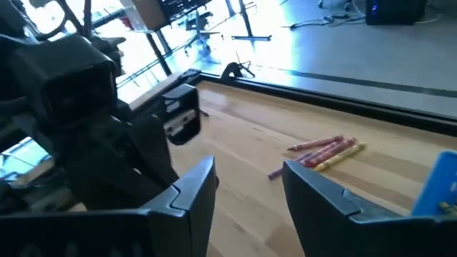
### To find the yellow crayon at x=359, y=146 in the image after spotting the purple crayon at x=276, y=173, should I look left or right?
right

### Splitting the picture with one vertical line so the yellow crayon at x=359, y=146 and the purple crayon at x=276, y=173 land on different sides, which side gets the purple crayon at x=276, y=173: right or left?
left

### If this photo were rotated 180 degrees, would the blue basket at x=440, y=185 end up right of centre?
no

